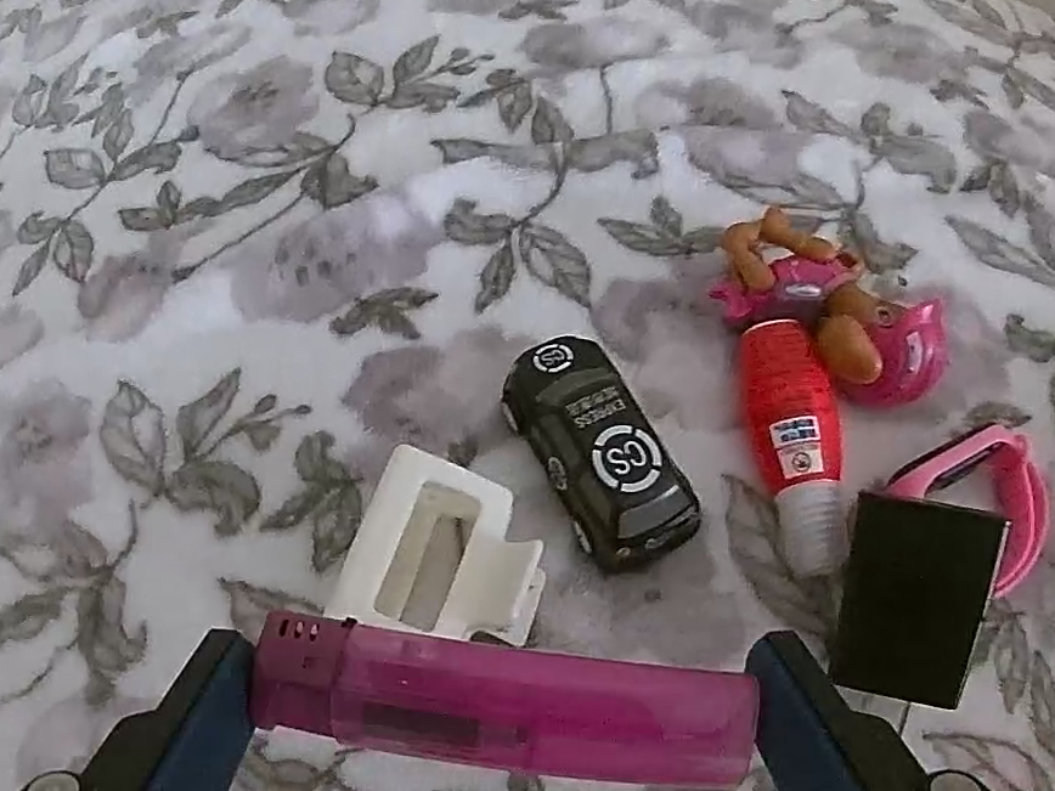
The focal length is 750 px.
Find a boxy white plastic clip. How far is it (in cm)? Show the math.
Pixel: (440, 552)
Opposite edges: (358, 526), (539, 598)
Size in pixels = √((539 - 358)² + (598 - 526)²) = 195 px
Physical size ≈ 4.9 cm
Depth = focal length · physical size / size in pixels = 750 · 4.9 / 195 = 18.8 cm
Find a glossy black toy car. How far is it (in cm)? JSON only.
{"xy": [604, 461], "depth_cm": 18.9}
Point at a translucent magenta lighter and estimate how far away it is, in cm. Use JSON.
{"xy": [501, 704], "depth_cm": 10.2}
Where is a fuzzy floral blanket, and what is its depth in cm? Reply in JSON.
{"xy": [15, 339], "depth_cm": 26.0}
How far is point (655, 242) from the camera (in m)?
0.25
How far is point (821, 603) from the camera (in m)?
0.19
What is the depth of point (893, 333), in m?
0.19
